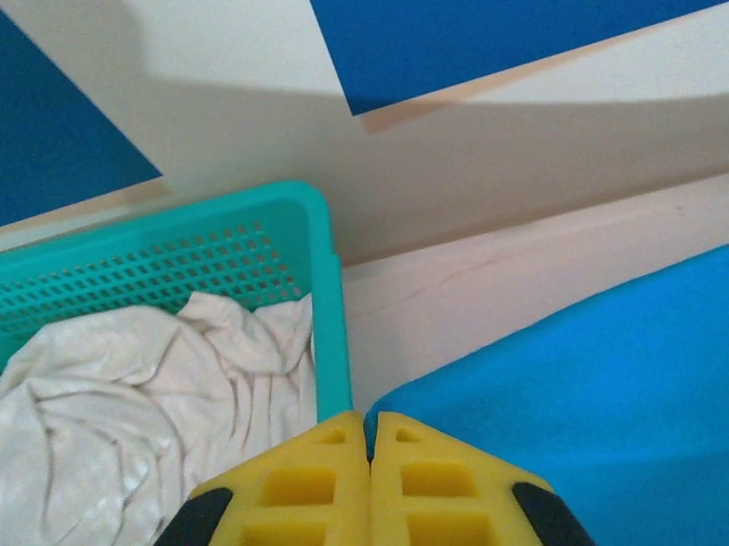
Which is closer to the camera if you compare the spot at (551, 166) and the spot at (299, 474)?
Checking the spot at (551, 166) against the spot at (299, 474), the one with less depth is the spot at (299, 474).
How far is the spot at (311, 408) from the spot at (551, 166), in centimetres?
Measured in 3D, the distance from the spot at (311, 408) to the spot at (551, 166) is 23.3 cm.
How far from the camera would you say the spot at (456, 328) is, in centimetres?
The range from the camera to the spot at (456, 328) is 31.3 cm.
